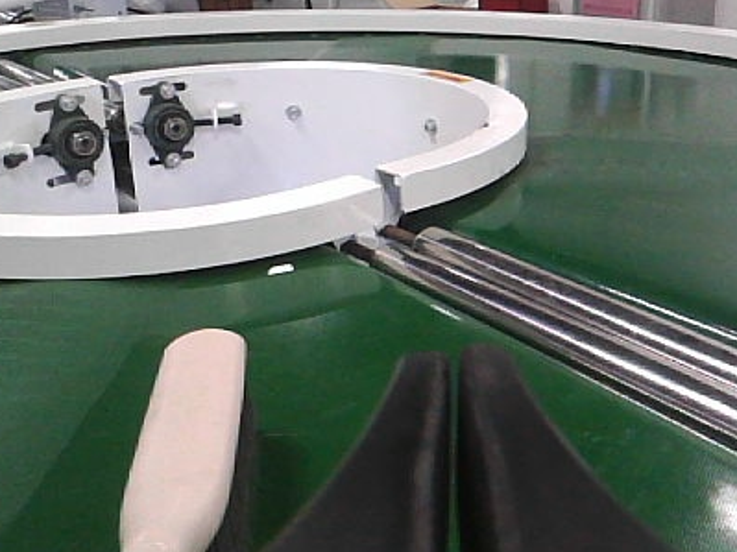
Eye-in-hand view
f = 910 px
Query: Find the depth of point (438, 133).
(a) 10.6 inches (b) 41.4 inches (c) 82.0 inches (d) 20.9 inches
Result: b
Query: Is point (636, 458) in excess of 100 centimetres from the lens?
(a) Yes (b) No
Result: b
